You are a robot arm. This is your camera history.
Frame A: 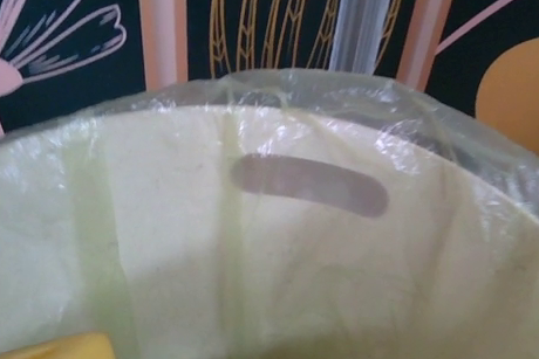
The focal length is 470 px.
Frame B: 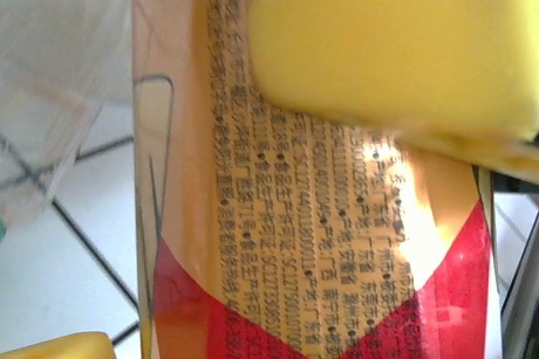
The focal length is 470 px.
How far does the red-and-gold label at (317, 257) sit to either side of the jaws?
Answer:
0.004 m to the left
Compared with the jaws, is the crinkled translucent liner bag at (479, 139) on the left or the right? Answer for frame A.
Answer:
right
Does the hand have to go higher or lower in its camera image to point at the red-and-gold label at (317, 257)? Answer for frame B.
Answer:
up
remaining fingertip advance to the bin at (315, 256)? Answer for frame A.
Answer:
0.166 m
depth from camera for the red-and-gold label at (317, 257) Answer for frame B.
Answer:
0.067 m
